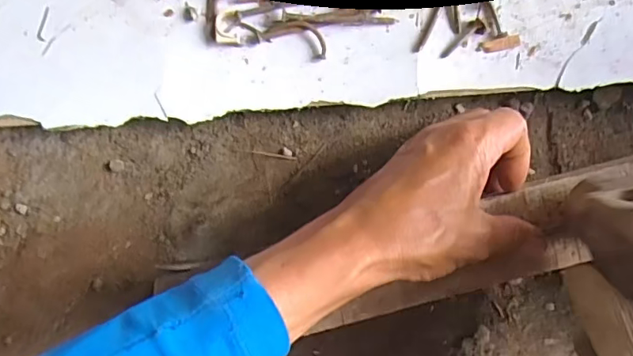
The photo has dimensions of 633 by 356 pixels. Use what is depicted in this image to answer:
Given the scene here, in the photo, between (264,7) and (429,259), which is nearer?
(429,259)

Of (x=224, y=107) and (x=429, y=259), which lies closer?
(x=429, y=259)

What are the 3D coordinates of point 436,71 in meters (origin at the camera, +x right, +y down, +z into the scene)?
(0.077, -0.069, 0.341)

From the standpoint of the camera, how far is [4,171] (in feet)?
1.12

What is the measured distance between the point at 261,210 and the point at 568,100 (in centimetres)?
22.5

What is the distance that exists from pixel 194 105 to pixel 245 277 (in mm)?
140

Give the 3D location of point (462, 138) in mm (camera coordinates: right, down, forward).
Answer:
(80, -22, 289)

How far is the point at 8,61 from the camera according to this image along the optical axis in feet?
1.07

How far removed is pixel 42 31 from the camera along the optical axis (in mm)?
327

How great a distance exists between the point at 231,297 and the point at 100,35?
0.20 metres

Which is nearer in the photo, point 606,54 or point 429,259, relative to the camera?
point 429,259

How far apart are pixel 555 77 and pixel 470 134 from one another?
0.317 ft

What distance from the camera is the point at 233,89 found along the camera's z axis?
33.8 cm

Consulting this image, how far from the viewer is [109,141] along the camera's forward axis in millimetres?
347

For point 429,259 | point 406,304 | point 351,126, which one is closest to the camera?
point 429,259

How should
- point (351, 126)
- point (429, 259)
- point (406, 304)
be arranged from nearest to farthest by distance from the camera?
point (429, 259) → point (406, 304) → point (351, 126)

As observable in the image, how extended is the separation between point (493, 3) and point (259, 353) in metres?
0.26

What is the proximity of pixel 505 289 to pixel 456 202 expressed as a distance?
0.416 feet

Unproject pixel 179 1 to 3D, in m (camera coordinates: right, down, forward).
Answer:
(-0.087, -0.111, 0.333)

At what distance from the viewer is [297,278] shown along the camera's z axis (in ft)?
0.80

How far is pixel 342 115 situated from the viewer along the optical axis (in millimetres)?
358

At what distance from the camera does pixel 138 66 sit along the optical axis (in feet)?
1.09

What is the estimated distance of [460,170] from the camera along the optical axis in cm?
28.0
